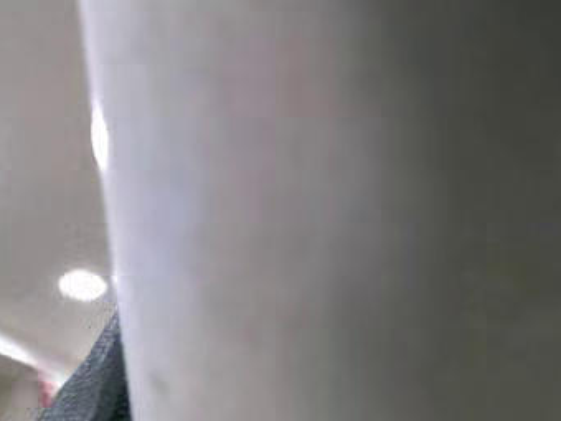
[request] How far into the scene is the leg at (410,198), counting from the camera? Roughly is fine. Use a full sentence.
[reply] The leg at (410,198) lies at roughly 4 centimeters from the camera.
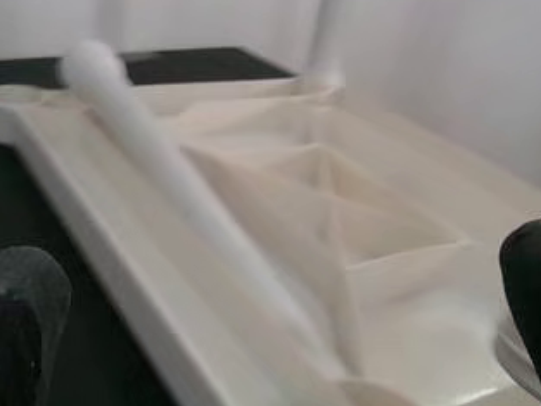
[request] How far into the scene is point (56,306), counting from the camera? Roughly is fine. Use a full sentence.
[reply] Point (56,306) lies at roughly 9 centimeters from the camera.
